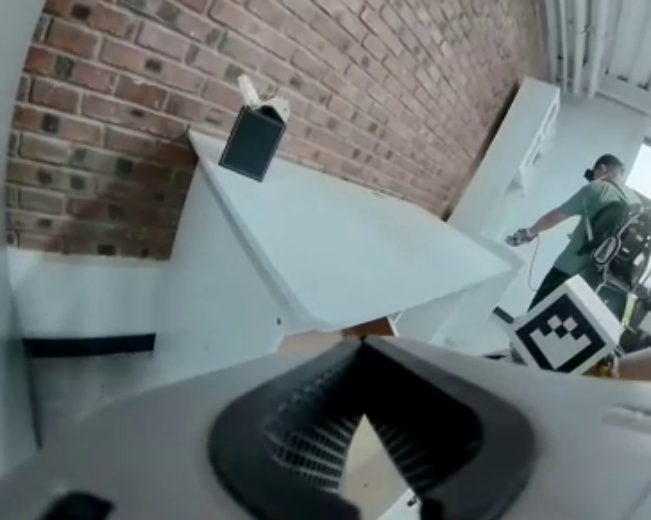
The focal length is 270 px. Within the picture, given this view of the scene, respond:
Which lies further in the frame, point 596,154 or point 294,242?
point 596,154

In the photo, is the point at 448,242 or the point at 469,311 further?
the point at 469,311

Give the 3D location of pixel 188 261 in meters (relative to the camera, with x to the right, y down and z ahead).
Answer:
(-0.297, 0.011, 0.566)

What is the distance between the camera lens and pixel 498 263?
99.3 cm

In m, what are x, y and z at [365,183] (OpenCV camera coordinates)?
(0.169, -0.325, 1.098)

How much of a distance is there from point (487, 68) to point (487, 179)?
0.733m

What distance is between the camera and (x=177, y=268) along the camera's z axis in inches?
24.84

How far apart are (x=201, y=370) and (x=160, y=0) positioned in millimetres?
752

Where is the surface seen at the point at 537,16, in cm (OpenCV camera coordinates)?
(145.6, -162.7, 104.4)

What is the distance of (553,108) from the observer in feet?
4.207

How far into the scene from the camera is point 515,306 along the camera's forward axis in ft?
8.188

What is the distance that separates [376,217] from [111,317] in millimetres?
828

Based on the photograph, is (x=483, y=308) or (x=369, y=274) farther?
(x=483, y=308)

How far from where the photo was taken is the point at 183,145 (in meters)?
0.594

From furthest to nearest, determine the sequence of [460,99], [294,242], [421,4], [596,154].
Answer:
[596,154], [460,99], [421,4], [294,242]

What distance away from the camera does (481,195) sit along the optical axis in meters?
1.603

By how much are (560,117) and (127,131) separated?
3442mm

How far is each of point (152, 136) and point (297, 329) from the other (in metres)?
0.557

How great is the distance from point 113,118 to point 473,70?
1509mm

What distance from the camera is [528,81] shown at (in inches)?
50.40

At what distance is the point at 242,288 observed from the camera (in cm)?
38.7

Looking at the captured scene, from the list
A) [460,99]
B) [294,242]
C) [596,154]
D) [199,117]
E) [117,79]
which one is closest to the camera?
[294,242]

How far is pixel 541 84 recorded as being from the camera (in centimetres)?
123.0
